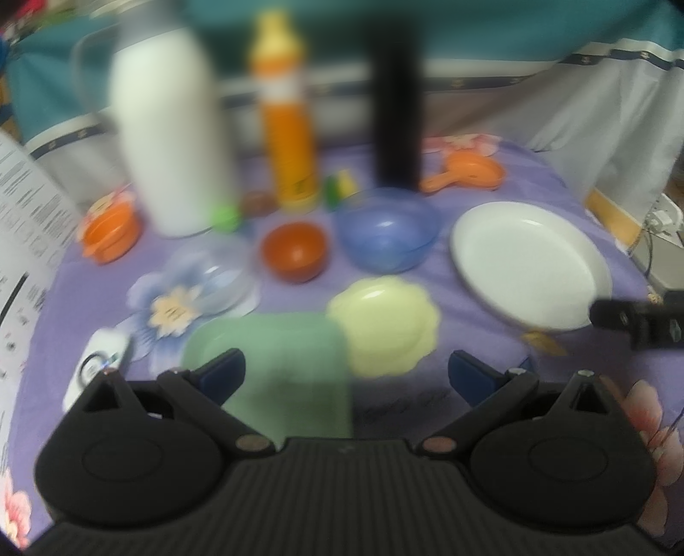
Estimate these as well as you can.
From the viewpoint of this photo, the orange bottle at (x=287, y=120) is 0.296 meters away.
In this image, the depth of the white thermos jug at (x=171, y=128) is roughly 0.285 meters.
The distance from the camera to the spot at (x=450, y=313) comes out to 0.270 meters.
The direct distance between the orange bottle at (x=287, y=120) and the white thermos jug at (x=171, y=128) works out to 0.131 meters.
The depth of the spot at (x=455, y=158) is 0.443 meters.
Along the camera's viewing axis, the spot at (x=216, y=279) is 0.318 meters out.
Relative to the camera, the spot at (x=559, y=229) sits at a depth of 0.325 meters.
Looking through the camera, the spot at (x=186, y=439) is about 0.056 meters away.
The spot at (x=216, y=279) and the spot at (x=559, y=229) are 0.406 meters apart.
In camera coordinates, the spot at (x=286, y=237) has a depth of 0.315 meters.
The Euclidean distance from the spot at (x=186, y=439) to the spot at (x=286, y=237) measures 0.270 meters.
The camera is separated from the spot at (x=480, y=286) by 0.286 meters.
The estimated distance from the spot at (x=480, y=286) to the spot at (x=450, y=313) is 0.046 meters.
